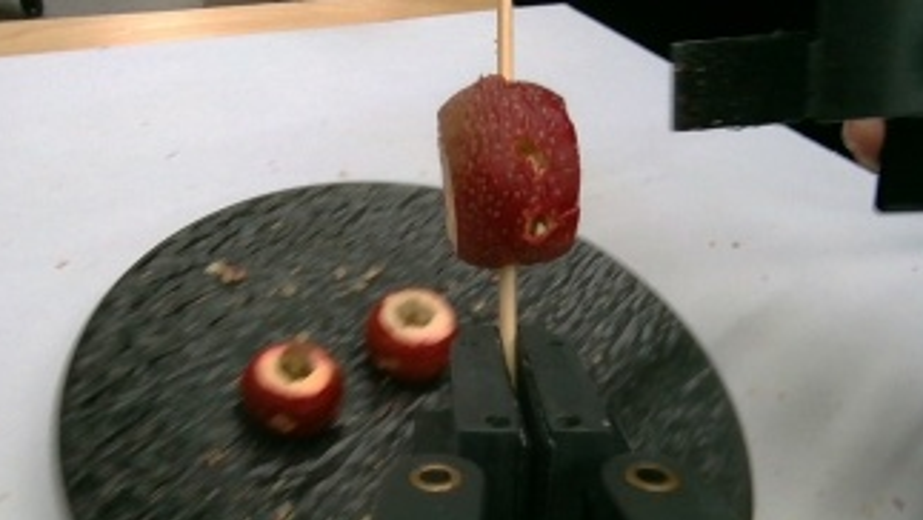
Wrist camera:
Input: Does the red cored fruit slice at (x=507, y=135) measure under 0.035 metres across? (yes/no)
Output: yes
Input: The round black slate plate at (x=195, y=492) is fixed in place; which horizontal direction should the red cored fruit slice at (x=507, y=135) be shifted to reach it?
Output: left
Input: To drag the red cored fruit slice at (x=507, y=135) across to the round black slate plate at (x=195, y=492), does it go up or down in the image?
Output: down
